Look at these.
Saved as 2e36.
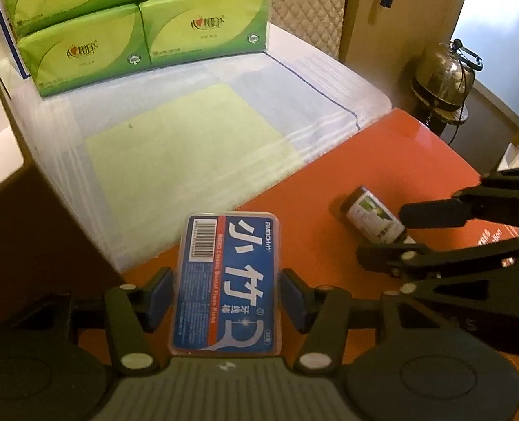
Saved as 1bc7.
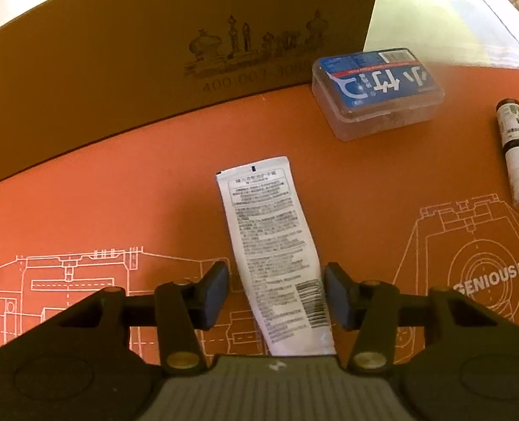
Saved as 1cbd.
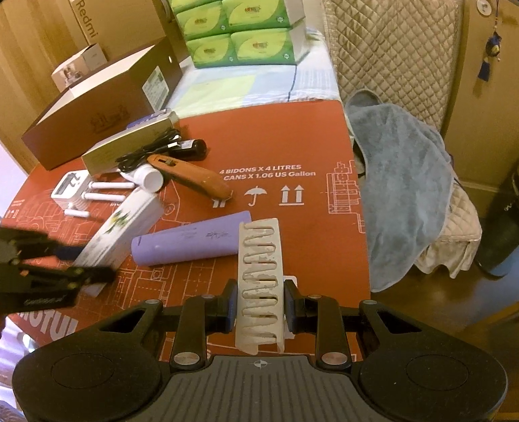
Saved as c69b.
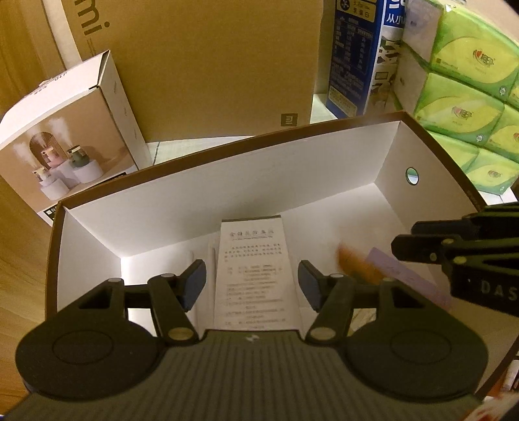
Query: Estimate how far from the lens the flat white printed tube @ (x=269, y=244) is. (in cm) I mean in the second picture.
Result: The flat white printed tube @ (x=269, y=244) sits about 16.5cm away.
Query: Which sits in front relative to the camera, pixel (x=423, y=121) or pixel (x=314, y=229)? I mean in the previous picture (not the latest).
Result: It's pixel (x=314, y=229).
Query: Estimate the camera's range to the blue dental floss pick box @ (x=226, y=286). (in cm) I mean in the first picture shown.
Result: It's 13.8cm away.
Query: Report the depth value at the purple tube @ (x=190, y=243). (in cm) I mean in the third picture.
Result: About 20.7cm.
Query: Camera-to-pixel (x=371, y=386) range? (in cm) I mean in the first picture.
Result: I'd say 5.2cm.
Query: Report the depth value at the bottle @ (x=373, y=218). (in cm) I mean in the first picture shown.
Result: The depth is 18.5cm.
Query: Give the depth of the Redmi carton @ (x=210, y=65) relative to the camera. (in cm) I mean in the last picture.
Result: That's 25.4cm.
